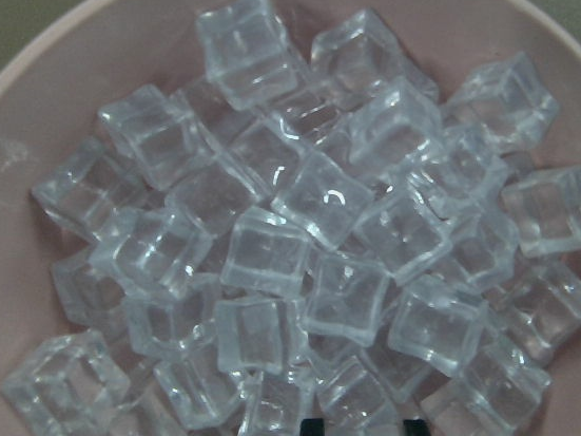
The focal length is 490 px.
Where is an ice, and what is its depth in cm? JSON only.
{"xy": [553, 206], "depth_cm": 15.8}
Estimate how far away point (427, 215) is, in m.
0.16
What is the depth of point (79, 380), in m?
0.14
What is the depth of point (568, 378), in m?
0.17
